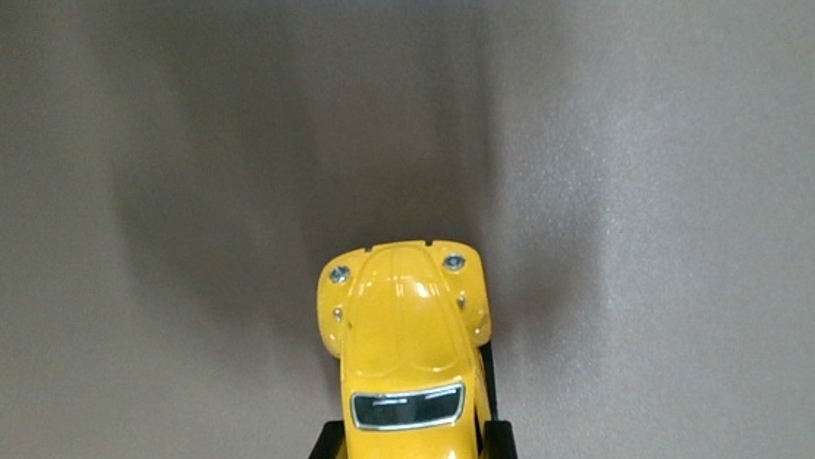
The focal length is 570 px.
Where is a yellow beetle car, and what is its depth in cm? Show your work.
Position in the image: (402, 305)
Opposite edges: (345, 419), (489, 398)
Size in the image = sqrt((489 - 345)^2 + (419 - 398)^2) = 146 px
Physical size: about 3.8 cm
Distance from the camera = focal length * physical size / size in the image = 570 * 3.8 / 146 = 14.8 cm
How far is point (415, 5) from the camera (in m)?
0.149
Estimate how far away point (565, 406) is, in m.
0.177
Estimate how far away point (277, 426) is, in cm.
18.3
